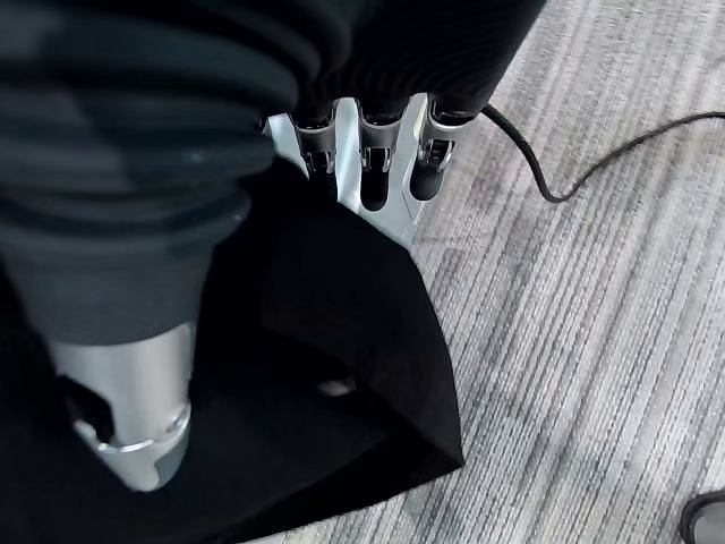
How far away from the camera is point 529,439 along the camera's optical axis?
1.067 feet

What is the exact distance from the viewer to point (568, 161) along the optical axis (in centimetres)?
34.5

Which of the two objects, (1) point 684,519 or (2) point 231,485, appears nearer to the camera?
(2) point 231,485

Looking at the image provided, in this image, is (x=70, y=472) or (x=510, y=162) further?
(x=510, y=162)

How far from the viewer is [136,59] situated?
0.139 ft

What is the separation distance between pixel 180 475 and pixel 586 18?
0.506m

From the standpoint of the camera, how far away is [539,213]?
0.347 m

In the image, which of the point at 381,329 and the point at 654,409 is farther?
the point at 654,409

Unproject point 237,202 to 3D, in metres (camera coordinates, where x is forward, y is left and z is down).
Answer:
(0.067, 0.020, -0.016)

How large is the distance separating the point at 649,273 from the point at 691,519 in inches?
7.88

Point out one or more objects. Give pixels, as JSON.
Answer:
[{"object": "black laundry", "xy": [330, 341]}]

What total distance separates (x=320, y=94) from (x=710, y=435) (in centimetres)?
39.4

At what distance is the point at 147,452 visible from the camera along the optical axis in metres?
0.086

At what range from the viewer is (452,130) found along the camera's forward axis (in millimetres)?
131

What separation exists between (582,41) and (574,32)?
13 mm

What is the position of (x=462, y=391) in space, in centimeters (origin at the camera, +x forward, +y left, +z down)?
(34.9, -11.3, 9.9)

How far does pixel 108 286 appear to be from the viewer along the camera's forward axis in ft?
0.199

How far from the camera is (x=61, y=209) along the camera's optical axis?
5.0 centimetres
